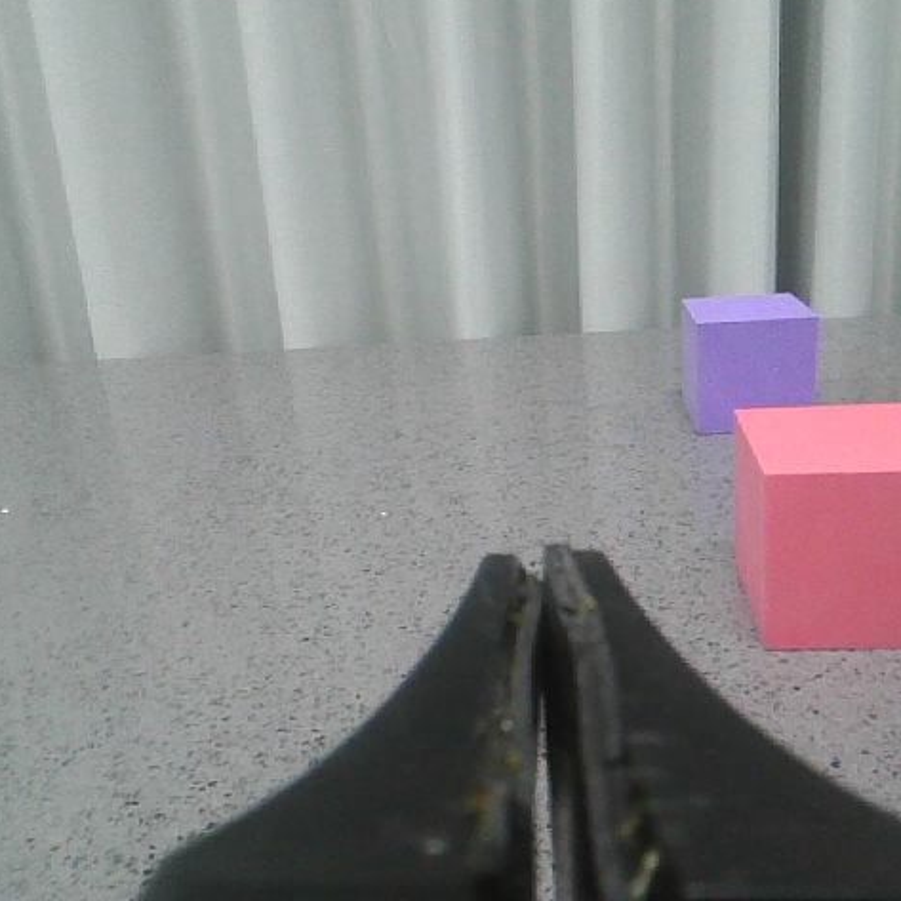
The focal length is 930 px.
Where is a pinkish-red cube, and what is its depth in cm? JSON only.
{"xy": [850, 526], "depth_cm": 28.1}
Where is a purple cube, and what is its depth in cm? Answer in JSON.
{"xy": [749, 360], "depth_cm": 47.4}
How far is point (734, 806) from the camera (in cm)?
6.5
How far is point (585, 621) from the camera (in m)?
0.096
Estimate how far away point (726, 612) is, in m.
0.319
